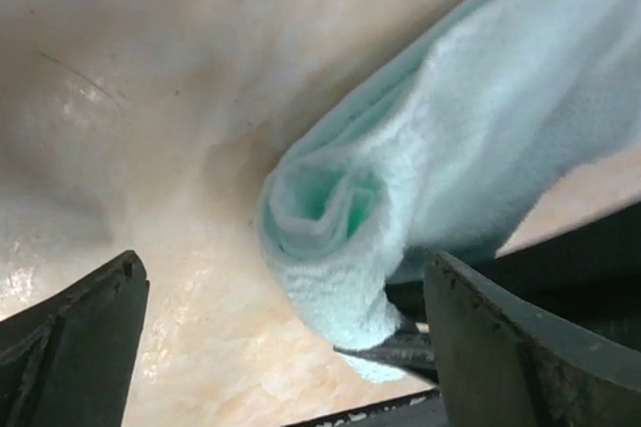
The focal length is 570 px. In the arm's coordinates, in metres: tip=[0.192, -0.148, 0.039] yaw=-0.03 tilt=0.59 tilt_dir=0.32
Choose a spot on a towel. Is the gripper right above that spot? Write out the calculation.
Towel: pixel (545, 75)
Spot straight below the gripper: (228, 202)
Offset right in the picture ≈ 0.116 m
Offset up in the picture ≈ 0.019 m
Picture right, in the arm's axes = (cos(yaw), sin(yaw)) = (cos(-0.03), sin(-0.03)) = (1.000, -0.030)
Picture up, in the arm's axes = (-sin(yaw), cos(yaw)) = (0.030, 1.000)
Move = offset right · picture right + offset up · picture up = 0.116 · (1.000, -0.030) + 0.019 · (0.030, 1.000) = (0.117, 0.016) m
New position = tip + move = (0.192, -0.148) + (0.117, 0.016) = (0.309, -0.132) m
Distance to move = √(0.117² + 0.016²) = 0.118 m
Lined up (within 0.02 m)? 0.118 ≥ 0.02, so no
